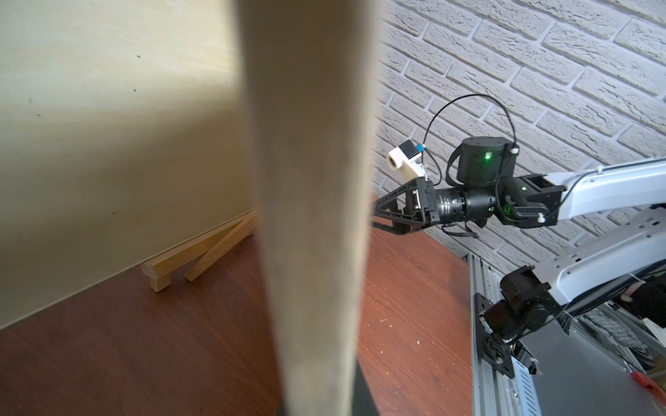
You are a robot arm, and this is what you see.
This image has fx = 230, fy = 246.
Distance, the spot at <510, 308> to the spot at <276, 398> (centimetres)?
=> around 46.8 centimetres
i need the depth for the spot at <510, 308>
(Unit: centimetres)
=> around 46.4 centimetres
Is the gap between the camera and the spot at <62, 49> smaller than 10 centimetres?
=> no
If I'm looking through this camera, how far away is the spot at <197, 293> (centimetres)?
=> around 30.5 centimetres
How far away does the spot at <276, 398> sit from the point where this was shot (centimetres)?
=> around 26.0 centimetres
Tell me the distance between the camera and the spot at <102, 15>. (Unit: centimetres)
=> around 16.9 centimetres
